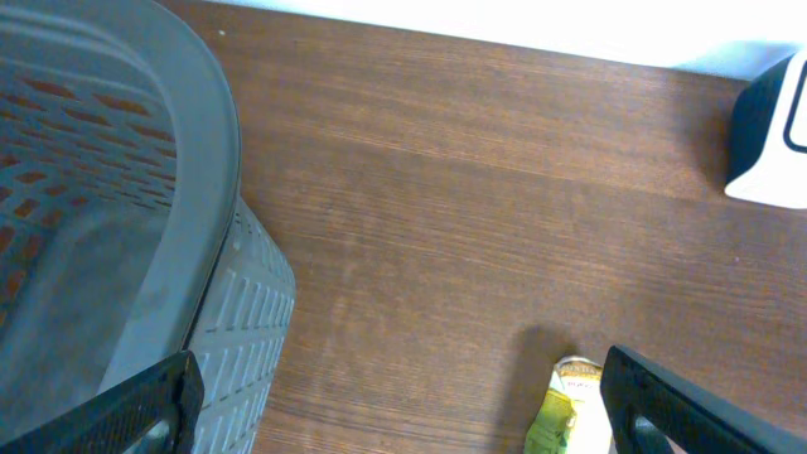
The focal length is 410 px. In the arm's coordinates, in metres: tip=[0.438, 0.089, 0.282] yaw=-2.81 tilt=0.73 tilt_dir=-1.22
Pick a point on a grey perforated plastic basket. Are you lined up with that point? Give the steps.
Grey perforated plastic basket: pixel (189, 289)
Spot straight below the gripper: (408, 351)
Error right in the image ≈ -0.064 m
Error up in the image ≈ 0.021 m
Image right, in the arm's axes = (cos(yaw), sin(yaw)) = (cos(-2.81), sin(-2.81)) = (-0.946, -0.326)
Image up, in the arm's axes = (-sin(yaw), cos(yaw)) = (0.326, -0.946)
Move = error right · image right + error up · image up = -0.064 · (-0.946, -0.326) + 0.021 · (0.326, -0.946) = (0.067, 0.001) m
New position = tip + move = (0.438, 0.089) + (0.067, 0.001) = (0.505, 0.090) m
Distance to move = √(0.067² + 0.001²) = 0.067 m
Lined up (within 0.02 m)? 0.067 ≥ 0.02, so no
